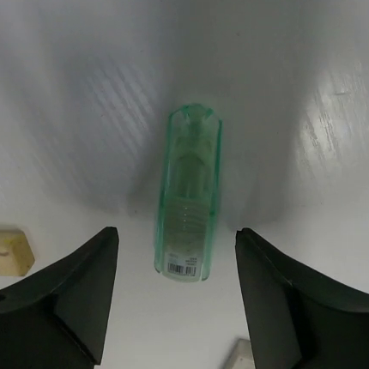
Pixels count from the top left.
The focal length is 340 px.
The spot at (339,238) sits 148 mm from the camera.
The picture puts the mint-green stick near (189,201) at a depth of 138 mm.
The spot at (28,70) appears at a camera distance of 129 mm.
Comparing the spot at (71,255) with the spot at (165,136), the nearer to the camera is the spot at (71,255).
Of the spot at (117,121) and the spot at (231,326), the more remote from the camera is the spot at (231,326).
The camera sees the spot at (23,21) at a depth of 120 mm.
